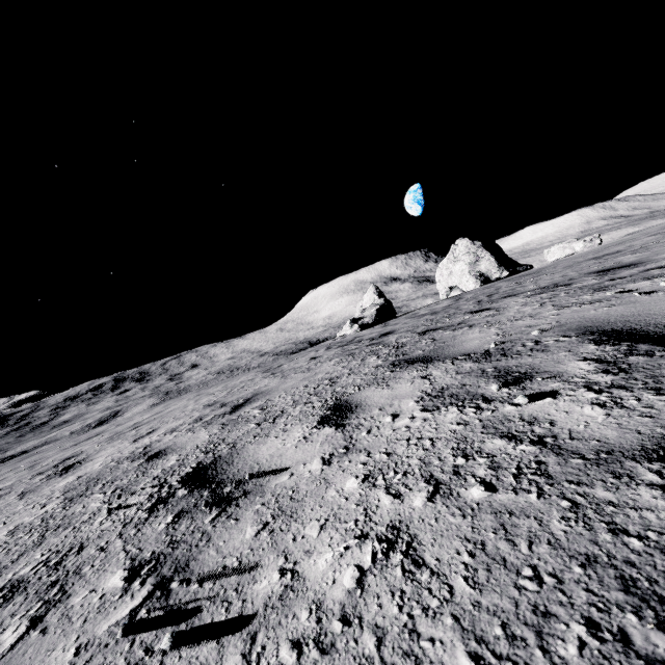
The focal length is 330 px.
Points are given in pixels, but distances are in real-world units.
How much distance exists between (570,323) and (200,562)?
9.67 ft

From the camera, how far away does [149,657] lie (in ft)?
3.11

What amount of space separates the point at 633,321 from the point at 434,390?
134 centimetres

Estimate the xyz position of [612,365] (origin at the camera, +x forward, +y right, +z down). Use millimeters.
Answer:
(1660, 1398, 163)

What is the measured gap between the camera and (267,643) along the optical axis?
854mm

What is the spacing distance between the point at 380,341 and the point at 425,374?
12.1 feet

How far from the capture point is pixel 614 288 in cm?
351

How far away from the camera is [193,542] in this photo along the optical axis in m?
1.46

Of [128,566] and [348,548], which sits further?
[128,566]

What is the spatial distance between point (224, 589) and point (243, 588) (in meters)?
0.08

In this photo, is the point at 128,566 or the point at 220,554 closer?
the point at 220,554

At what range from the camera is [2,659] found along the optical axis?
114cm

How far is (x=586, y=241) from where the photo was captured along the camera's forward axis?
21375 mm

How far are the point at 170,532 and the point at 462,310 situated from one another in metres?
6.47

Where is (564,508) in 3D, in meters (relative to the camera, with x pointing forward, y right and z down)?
(0.93, 0.65, 0.49)

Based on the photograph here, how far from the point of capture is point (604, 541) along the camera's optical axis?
79cm

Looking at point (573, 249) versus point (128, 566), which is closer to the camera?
point (128, 566)

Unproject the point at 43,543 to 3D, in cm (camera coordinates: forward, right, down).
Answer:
(203, -177, 129)

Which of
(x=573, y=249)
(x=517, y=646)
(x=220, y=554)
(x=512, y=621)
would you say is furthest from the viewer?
(x=573, y=249)

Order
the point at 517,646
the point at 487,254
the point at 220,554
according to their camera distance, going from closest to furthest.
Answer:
the point at 517,646, the point at 220,554, the point at 487,254

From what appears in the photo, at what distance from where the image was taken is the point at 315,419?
262 cm

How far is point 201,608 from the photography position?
41.9 inches

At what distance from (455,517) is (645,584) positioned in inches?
17.7
